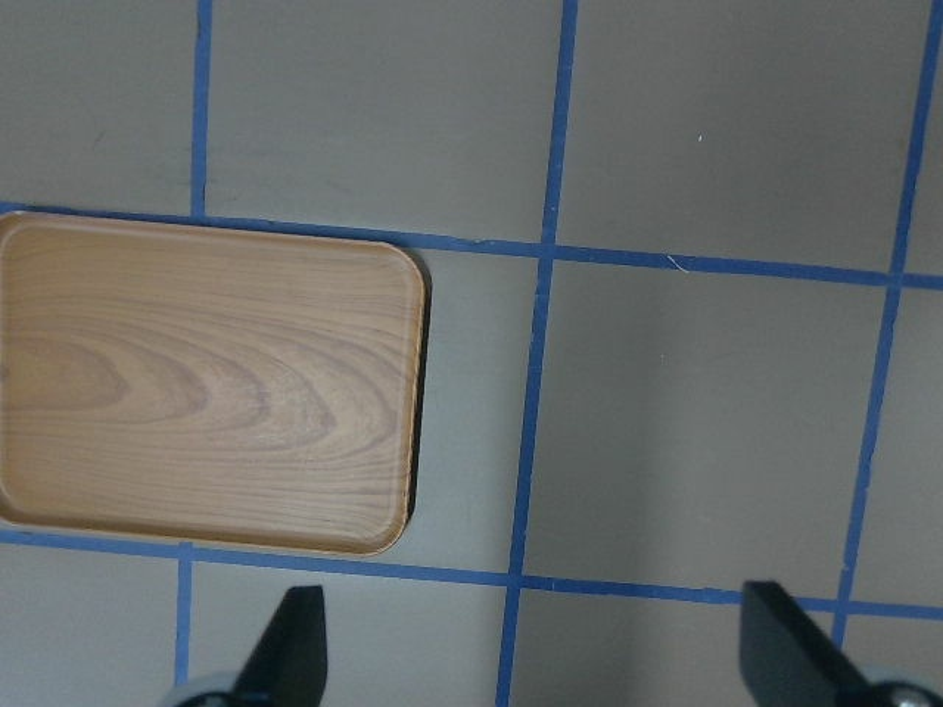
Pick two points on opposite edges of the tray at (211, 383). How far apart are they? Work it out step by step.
Physical span ≈ 22.4 cm
Edges: (190, 536), (216, 228)
Span in pixels = √((216 − 190)² + (536 − 228)²) = 309 px
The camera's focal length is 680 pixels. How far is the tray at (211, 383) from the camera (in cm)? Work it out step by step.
Depth = focal length × physical span / span in pixels = 680 × 22.4 / 309 = 49.3 cm
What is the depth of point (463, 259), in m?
0.475
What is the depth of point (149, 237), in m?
0.475
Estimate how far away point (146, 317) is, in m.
0.481
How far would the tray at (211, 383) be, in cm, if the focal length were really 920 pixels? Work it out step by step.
Depth = focal length × physical span / span in pixels = 920 × 22.4 / 309 = 66.7 cm
